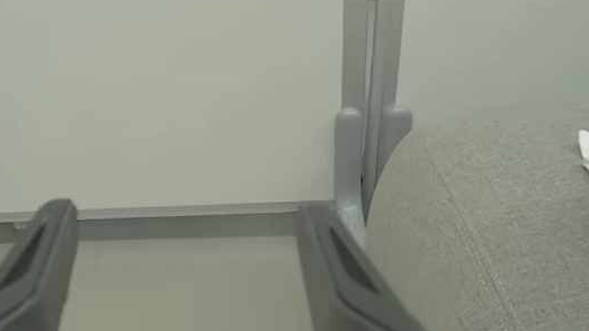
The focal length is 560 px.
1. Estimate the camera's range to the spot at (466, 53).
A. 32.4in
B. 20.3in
A.
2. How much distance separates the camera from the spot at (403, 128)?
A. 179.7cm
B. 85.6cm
B.
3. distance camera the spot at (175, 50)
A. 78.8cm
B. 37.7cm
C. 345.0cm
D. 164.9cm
A.
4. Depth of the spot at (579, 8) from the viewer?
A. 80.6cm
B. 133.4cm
A.
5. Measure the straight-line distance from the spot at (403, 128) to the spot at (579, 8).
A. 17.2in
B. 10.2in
B.
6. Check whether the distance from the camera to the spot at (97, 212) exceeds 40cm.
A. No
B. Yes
B.
